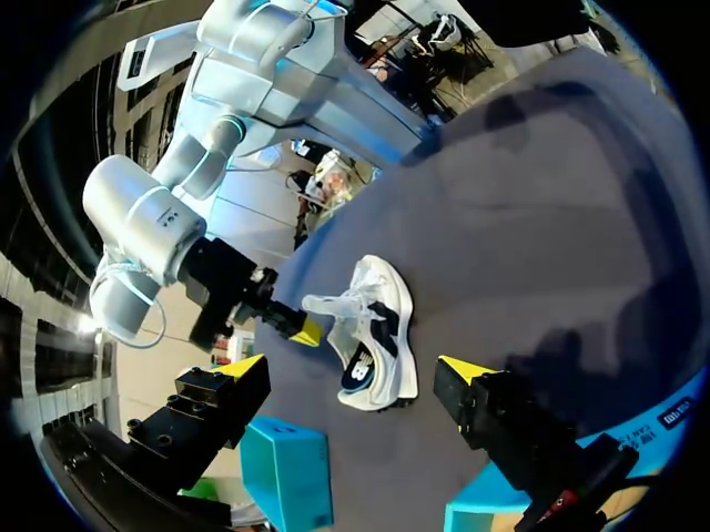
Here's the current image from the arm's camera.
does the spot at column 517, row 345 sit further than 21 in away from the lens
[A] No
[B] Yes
A
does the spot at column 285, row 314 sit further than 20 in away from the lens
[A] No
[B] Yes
A
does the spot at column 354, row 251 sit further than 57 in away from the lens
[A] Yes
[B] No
B
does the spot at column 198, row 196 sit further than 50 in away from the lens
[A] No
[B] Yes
A
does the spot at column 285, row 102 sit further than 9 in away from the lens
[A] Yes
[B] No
A
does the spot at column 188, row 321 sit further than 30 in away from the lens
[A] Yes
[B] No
A
